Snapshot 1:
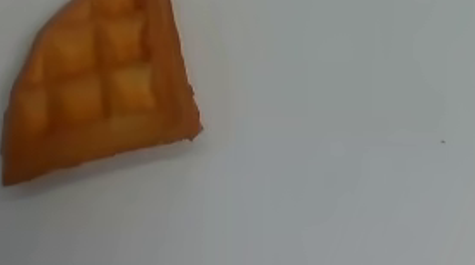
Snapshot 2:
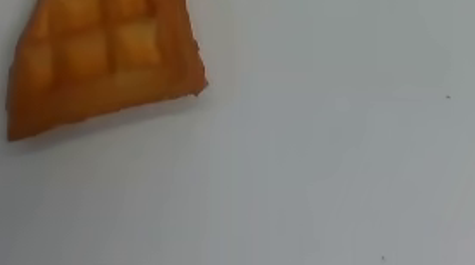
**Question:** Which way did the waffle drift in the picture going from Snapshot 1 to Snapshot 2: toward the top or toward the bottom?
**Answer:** toward the top

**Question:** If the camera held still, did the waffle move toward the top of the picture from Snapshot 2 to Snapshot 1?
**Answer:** no

